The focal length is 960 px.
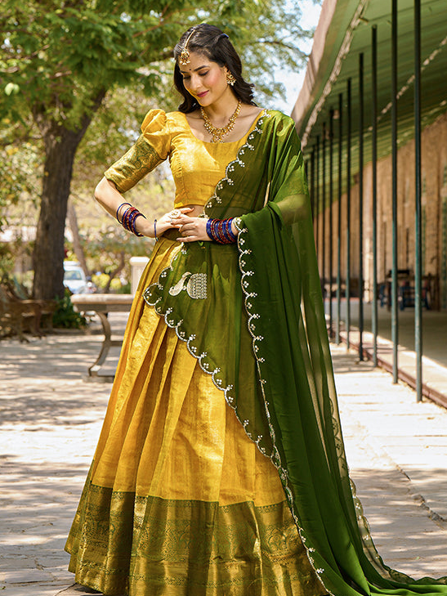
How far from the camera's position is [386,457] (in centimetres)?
571

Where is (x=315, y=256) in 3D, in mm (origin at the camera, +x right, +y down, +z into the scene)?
(317, -143, 3284)

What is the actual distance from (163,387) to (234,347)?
0.88ft

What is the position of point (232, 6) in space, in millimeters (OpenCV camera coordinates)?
(126, -4095, 13423)

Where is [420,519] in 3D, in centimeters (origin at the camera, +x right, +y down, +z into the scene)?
(87, 98, 422)

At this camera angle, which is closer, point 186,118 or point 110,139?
point 186,118

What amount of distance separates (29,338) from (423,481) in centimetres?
1342

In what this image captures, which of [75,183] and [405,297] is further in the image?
[75,183]

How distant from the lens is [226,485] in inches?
118

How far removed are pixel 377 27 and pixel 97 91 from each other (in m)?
7.05

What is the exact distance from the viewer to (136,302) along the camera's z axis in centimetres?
327

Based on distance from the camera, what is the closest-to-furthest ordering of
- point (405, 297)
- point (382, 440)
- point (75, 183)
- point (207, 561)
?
point (207, 561), point (382, 440), point (405, 297), point (75, 183)

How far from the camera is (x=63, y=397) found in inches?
350

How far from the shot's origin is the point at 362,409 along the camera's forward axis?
7576 millimetres

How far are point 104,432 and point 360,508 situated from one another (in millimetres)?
901

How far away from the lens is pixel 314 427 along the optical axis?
3.10m

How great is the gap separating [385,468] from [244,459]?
256 cm

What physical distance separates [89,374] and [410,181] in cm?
1479

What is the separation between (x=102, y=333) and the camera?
18.5m

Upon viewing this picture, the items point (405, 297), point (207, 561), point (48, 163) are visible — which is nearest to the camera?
point (207, 561)

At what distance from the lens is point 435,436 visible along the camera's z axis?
6.20m

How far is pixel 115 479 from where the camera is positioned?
120 inches
